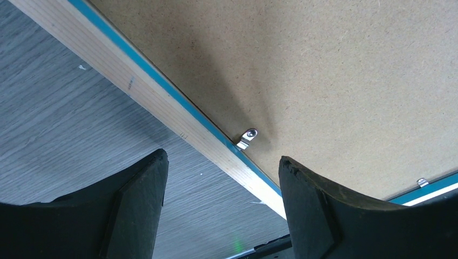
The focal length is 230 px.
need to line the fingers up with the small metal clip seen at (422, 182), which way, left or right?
right

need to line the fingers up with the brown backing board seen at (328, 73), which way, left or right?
right

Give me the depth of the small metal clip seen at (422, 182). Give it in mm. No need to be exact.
237

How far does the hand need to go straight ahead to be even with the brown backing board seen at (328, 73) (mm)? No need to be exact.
25

